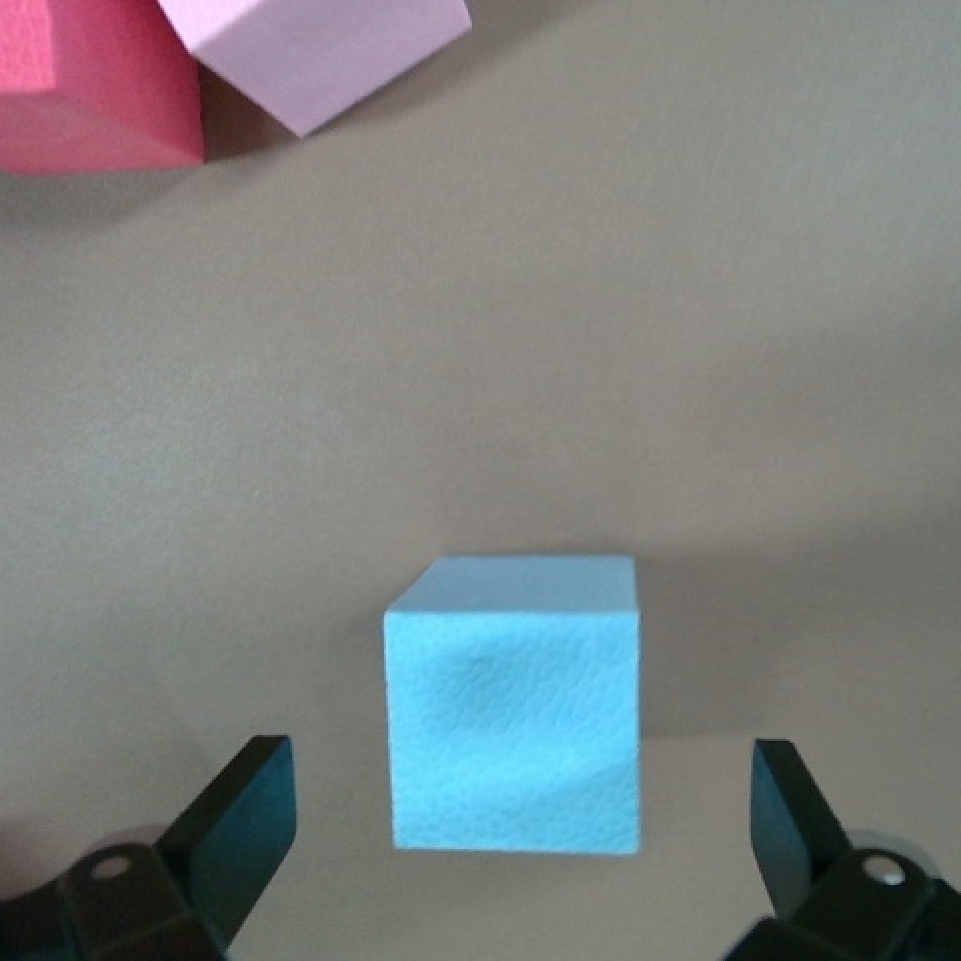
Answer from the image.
Using the light blue block at [513, 651] as the anchor, say whether the pink block at [37, 85] is right or left of it in the image.
Answer:
left
Gripper should close in on the light blue block at [513, 651]. Down or up in the image?
Answer:
up
If the gripper were moved 2.1 in forward, would its fingertips stop short of the pink block at [37, 85]? Write 1 for yes and 0 for no.
Answer:
0
